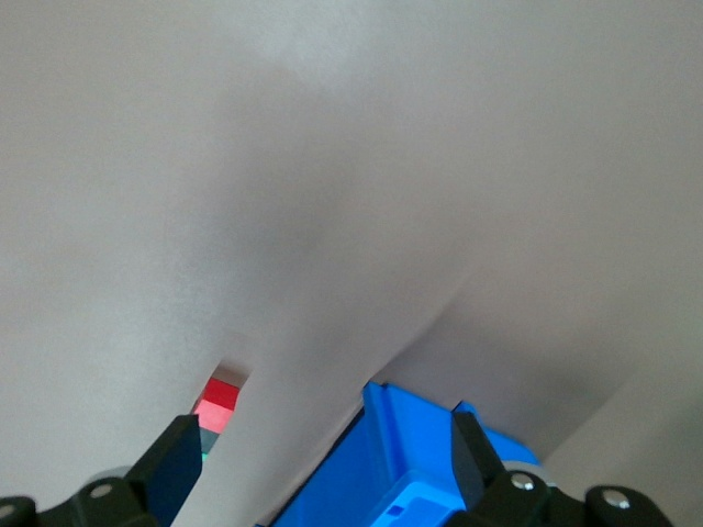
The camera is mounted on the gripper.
### Compared with point (35, 186), is point (136, 406) farther from the camera?
yes

### Compared with point (327, 158), is point (99, 456) farther from the camera?
yes

### Compared with point (69, 436), is point (632, 175) farther from the camera?
no

### 300 mm: is point (74, 441) farther than that from the camera?
yes

### How far is it from point (327, 158) over to point (74, 441), in mm? No need to be exact.
approximately 433 mm

### Roughly how far is point (99, 456) from point (136, 406) in the actual scene, in mm? No need to be exact.
approximately 92 mm

